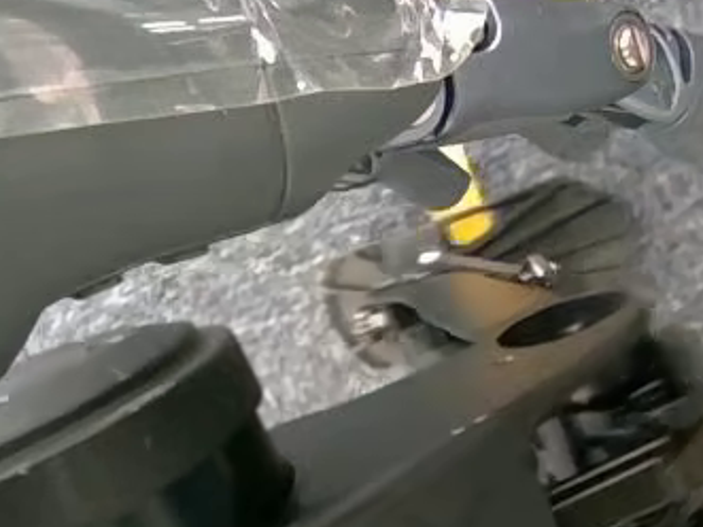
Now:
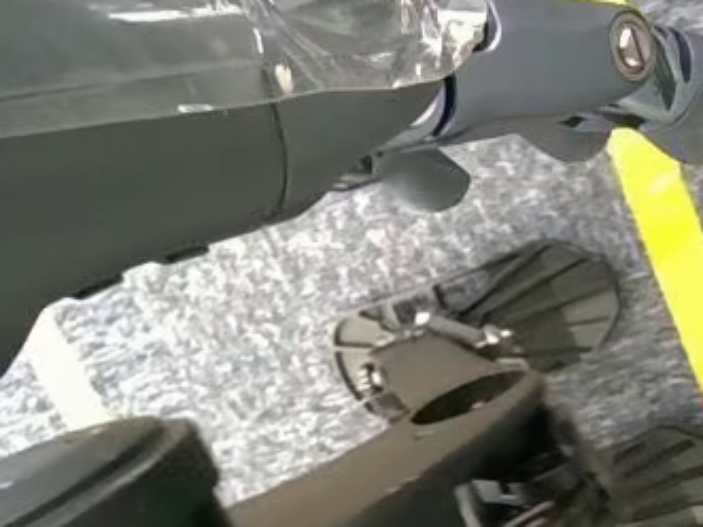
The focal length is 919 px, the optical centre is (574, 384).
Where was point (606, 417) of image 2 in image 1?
hidden
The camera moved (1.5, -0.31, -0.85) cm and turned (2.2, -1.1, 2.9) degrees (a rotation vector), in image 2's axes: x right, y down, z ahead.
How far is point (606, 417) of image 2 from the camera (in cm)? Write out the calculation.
Match in image 1: hidden, so can't triangulate
Depth ≈ 51.8 cm
